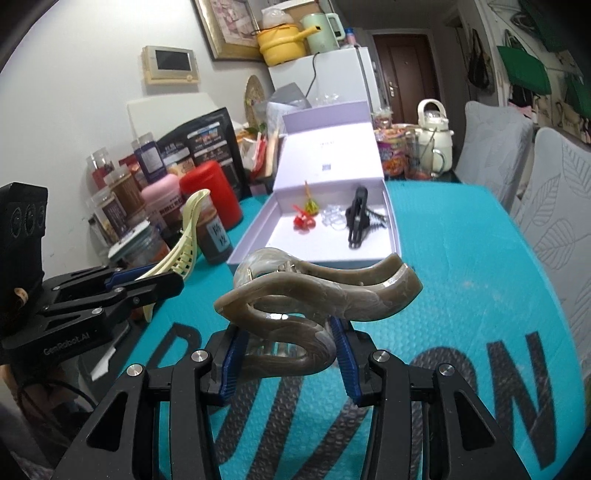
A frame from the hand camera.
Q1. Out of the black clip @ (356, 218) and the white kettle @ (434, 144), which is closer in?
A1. the black clip

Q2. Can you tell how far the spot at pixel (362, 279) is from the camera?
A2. 10.3 centimeters

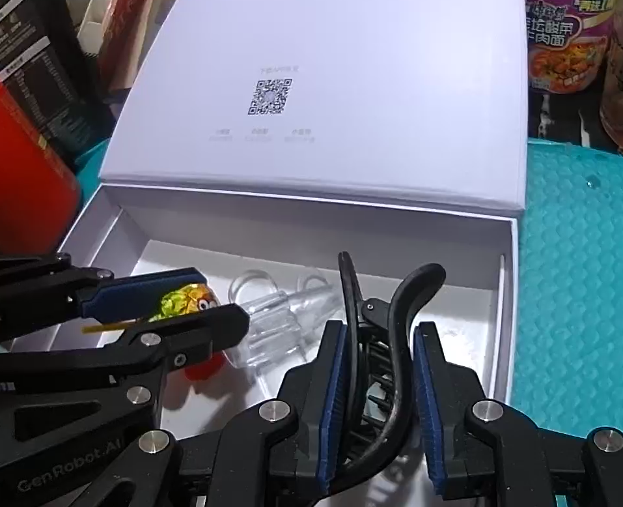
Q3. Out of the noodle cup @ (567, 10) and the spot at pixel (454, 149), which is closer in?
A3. the spot at pixel (454, 149)

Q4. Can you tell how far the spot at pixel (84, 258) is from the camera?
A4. 20.7 centimeters

